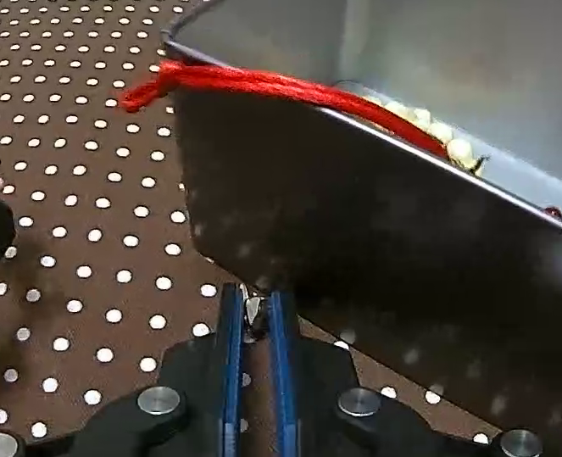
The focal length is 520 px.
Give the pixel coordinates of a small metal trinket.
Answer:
(253, 306)

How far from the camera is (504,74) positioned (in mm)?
148

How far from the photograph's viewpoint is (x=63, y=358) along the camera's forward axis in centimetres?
12.2

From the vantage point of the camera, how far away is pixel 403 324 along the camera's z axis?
0.110 meters

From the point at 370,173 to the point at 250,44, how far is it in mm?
56

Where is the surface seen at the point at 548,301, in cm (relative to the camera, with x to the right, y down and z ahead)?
(4.5, 1.3, 8.1)

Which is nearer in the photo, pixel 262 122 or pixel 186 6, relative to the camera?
pixel 262 122

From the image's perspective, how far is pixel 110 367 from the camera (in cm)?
12.2

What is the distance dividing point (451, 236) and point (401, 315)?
29 millimetres

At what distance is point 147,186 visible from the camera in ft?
0.519

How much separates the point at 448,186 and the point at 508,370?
1.87 inches

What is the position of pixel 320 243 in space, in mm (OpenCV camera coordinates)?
(8, 3, 107)

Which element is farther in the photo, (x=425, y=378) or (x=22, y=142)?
(x=22, y=142)

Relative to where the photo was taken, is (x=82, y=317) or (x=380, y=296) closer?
(x=380, y=296)

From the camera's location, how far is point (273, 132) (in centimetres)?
9.3

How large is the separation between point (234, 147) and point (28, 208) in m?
0.085

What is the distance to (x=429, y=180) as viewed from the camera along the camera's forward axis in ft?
0.259

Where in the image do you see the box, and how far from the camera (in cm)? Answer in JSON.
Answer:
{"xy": [552, 264], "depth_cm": 7.5}

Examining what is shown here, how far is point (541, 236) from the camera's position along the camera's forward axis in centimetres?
7.3
